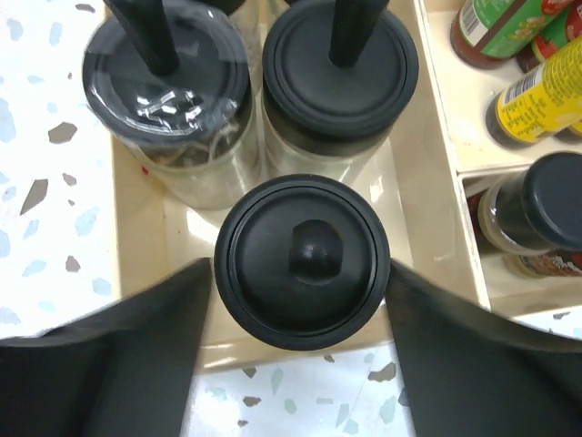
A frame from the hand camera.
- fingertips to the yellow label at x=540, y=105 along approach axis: 10.8 cm.
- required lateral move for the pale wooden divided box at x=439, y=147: Right.
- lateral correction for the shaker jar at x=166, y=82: Left.
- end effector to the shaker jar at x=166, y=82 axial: 4.0 cm.
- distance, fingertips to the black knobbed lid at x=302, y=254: 6.1 cm.
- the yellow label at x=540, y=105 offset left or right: Right: 14.6 cm.
